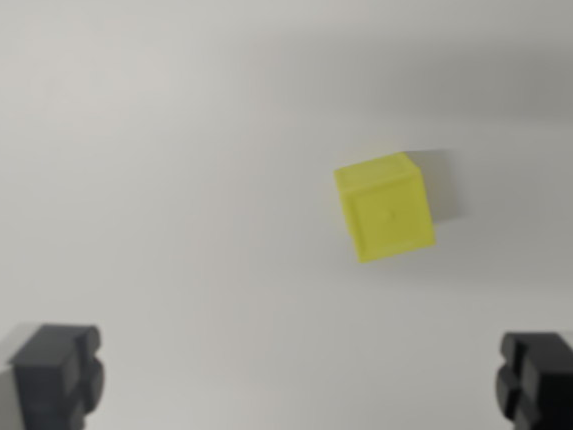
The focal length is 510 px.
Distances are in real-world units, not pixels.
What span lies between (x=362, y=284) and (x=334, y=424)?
0.455 ft

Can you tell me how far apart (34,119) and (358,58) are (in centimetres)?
23.6

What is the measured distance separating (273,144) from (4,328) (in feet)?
0.89

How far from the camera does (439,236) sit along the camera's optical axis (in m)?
0.39

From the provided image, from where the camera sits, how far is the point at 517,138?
365mm

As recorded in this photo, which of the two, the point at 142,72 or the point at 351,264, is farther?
the point at 351,264

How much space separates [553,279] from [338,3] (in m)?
0.27

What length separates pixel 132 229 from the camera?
0.40 m

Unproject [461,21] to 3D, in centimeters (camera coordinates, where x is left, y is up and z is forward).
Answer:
(-11.9, 13.2, 34.2)

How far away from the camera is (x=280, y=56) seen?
13.94 inches

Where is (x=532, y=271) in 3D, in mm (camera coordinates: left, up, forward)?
(-195, -45, 398)

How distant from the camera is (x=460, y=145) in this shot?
0.37 m

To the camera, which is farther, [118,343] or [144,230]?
[118,343]

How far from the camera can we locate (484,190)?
0.38 m

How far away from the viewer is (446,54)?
1.144ft

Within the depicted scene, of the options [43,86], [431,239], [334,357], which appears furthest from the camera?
[334,357]

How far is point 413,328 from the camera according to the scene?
16.46 inches

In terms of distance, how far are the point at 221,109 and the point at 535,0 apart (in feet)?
0.74

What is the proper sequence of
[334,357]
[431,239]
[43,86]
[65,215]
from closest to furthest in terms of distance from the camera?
1. [431,239]
2. [43,86]
3. [65,215]
4. [334,357]

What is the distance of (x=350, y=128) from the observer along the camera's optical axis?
1.206 ft

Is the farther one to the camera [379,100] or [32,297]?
[32,297]

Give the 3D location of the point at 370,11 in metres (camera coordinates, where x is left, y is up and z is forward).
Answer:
(-0.057, 0.138, 0.342)

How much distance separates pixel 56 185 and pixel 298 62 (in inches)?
7.99
